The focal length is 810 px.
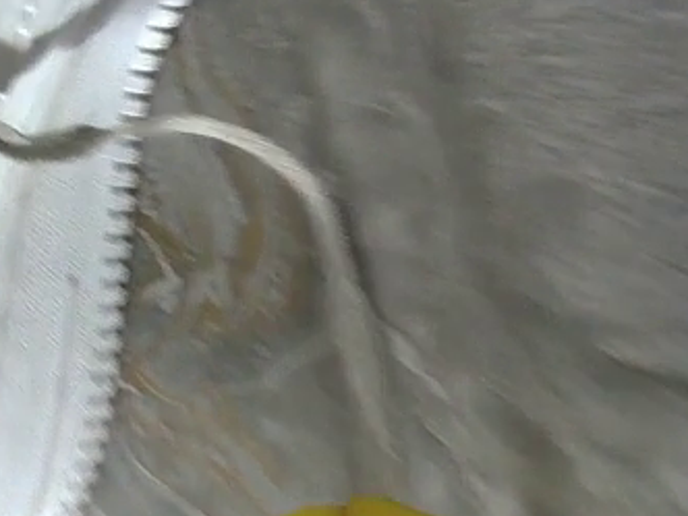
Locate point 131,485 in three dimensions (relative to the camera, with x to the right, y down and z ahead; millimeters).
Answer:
(-45, 48, 171)

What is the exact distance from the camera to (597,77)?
0.425 feet

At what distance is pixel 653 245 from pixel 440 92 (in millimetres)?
44

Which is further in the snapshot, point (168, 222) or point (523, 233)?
point (168, 222)

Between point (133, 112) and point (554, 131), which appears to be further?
point (133, 112)

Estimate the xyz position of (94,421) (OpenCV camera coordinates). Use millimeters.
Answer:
(-52, 34, 167)

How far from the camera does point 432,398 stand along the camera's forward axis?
143mm

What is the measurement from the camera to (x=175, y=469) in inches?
6.56

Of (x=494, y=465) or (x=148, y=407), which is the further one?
(x=148, y=407)

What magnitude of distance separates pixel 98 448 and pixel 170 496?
1.9 centimetres

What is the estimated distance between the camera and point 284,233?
0.15 meters

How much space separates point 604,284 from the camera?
13.0cm

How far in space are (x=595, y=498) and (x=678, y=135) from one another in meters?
0.06

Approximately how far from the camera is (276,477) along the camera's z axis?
0.513 feet

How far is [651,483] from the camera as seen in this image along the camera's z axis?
5.02 inches

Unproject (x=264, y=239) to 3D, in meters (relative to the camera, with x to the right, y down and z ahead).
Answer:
(-0.015, -0.004, 0.157)

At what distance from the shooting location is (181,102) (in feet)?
0.54

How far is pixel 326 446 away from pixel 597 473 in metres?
0.05

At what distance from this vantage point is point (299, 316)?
6.04 inches

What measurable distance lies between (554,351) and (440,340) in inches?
0.77

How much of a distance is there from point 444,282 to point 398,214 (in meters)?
0.01
